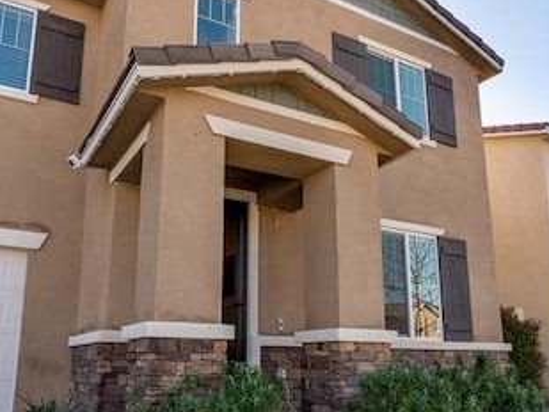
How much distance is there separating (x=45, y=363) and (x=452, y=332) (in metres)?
7.12

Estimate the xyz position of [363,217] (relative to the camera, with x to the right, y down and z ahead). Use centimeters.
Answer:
(113, 18, 650)

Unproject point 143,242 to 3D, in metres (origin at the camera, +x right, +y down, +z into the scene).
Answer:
(-1.44, 0.42, 5.43)

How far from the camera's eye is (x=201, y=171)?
5534 millimetres

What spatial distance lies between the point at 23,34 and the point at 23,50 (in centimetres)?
29

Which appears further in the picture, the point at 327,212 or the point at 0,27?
the point at 0,27

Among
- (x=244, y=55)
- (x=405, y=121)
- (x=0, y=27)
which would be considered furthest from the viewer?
(x=0, y=27)

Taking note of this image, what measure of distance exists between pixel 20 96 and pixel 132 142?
296cm

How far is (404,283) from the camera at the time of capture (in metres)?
9.22

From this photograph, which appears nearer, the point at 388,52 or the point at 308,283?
the point at 308,283

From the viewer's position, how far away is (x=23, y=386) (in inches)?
279

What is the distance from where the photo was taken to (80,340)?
7030 mm

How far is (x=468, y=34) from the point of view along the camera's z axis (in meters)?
11.8

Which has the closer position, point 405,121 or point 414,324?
point 405,121

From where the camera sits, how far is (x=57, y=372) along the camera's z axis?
734cm

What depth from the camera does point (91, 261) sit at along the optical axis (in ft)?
24.4

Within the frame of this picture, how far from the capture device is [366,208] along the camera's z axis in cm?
659

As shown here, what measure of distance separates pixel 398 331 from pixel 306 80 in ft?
15.8

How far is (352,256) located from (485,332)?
5.18 meters

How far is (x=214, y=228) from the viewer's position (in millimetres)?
5413

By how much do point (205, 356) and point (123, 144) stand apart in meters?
3.12

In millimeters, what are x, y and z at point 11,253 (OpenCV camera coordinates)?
(-4047, 742, 7527)

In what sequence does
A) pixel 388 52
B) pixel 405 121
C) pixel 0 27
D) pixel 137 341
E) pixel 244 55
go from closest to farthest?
pixel 137 341, pixel 244 55, pixel 405 121, pixel 0 27, pixel 388 52
